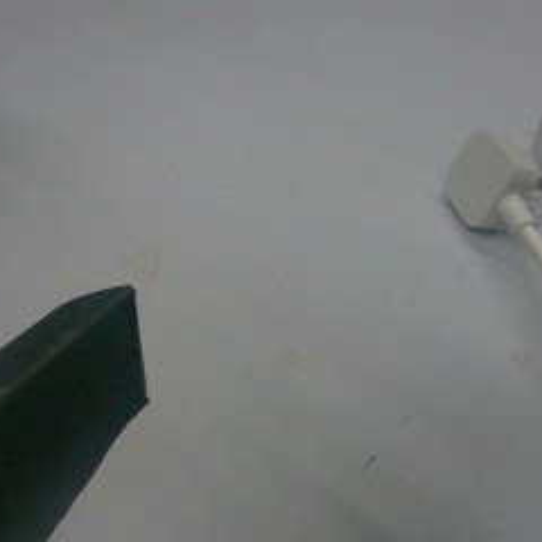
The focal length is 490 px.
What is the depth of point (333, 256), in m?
0.223
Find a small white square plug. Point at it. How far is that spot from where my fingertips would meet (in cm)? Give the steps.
Where the fingertips would meet: at (372, 299), depth: about 11.2 cm
Small white square plug: at (482, 179), depth: about 21.4 cm
Ahead = object depth - fingertip depth = 21.4 - 11.2 = 10.2 cm
Right of the fingertips: about 5.6 cm
Down from the fingertips: about -4.6 cm
Distance = sqrt(ahead^2 + right^2 + down^2) = sqrt(10.2^2 + 5.6^2 + (-4.6)^2) = 12.5 cm
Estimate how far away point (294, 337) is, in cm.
19.6
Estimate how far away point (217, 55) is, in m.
0.353
